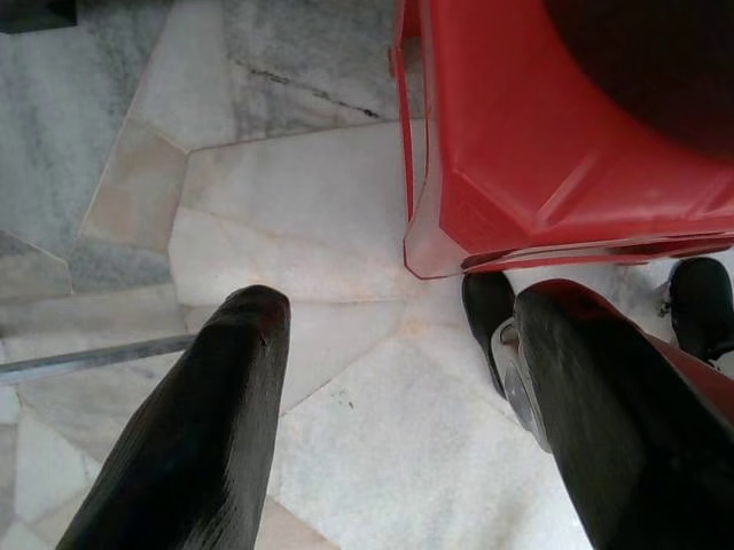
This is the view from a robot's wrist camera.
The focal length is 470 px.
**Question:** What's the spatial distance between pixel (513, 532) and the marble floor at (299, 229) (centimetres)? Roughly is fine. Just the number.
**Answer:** 51

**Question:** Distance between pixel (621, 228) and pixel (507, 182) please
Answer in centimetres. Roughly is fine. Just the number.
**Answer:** 5

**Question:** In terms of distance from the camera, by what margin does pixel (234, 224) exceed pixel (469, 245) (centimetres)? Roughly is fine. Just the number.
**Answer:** 41

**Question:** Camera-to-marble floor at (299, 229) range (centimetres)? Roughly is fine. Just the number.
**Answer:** 64

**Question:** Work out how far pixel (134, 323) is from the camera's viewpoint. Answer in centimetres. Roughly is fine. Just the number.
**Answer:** 68

